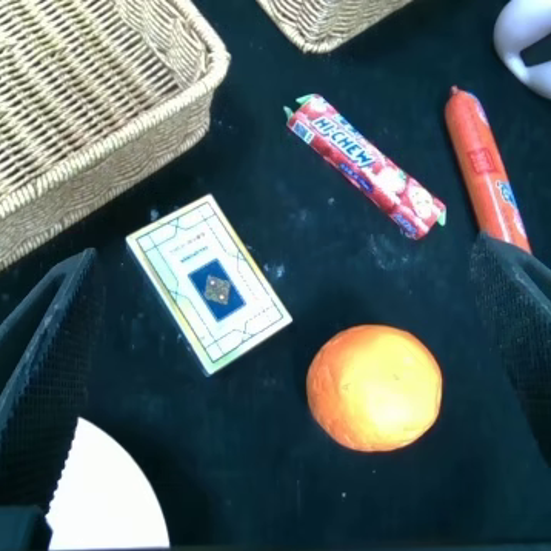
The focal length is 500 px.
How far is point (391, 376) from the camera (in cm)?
25.1
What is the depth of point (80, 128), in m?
0.32
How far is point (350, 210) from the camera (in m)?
0.35
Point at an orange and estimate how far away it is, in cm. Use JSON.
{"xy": [373, 377], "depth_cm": 25.0}
